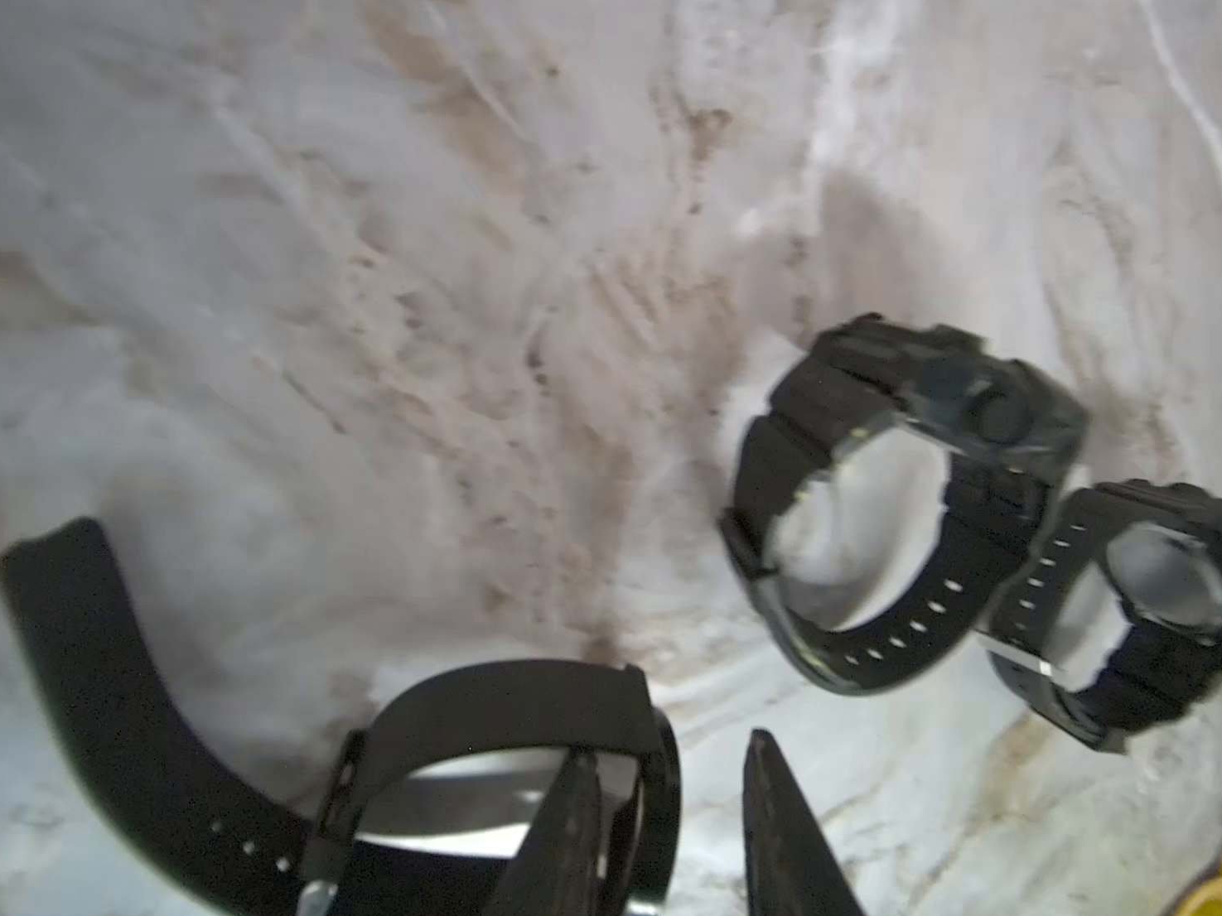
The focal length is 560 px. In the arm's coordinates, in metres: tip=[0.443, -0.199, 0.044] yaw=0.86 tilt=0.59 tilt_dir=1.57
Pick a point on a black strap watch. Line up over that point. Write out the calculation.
Black strap watch: pixel (215, 835)
Spot straight below the gripper: (661, 765)
Gap right in the image ≈ -0.067 m
Gap up in the image ≈ -0.008 m
Image right, in the arm's axes = (cos(yaw), sin(yaw)) = (cos(0.86), sin(0.86)) = (0.652, 0.758)
Image up, in the arm's axes = (-sin(yaw), cos(yaw)) = (-0.758, 0.652)
Move = gap right · image right + gap up · image up = -0.067 · (0.652, 0.758) + (-0.008) · (-0.758, 0.652) = (-0.038, -0.056) m
New position = tip + move = (0.443, -0.199) + (-0.038, -0.056) = (0.405, -0.255) m
Length of the move = √((-0.038)² + (-0.056)²) = 0.068 m
Lined up already (within 0.02 m)? 0.068 ≥ 0.02, so no
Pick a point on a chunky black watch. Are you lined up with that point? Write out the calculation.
Chunky black watch: pixel (878, 376)
Spot straight below the gripper: (661, 765)
Gap right in the image ≈ 0.041 m
Gap up in the image ≈ 0.061 m
Image right, in the arm's axes = (cos(yaw), sin(yaw)) = (cos(0.86), sin(0.86)) = (0.652, 0.758)
Image up, in the arm's axes = (-sin(yaw), cos(yaw)) = (-0.758, 0.652)
Move = gap right · image right + gap up · image up = 0.041 · (0.652, 0.758) + 0.061 · (-0.758, 0.652) = (-0.020, 0.071) m
New position = tip + move = (0.443, -0.199) + (-0.020, 0.071) = (0.423, -0.128) m
Length of the move = √((-0.020)² + 0.071²) = 0.074 m
Lined up (within 0.02 m)? 0.074 ≥ 0.02, so no
